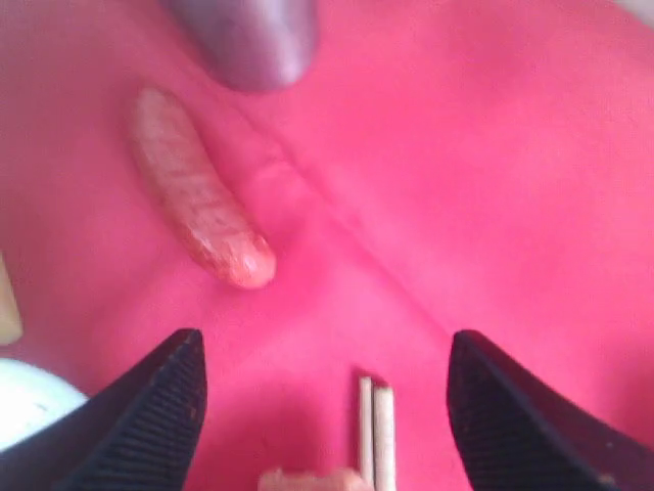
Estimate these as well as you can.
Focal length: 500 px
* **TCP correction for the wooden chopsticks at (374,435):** Right 0.02 meters, then down 0.06 meters
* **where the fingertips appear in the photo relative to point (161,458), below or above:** Above
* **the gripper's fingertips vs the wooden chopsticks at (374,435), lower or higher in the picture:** Higher
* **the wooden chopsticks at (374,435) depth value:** 0.18 meters
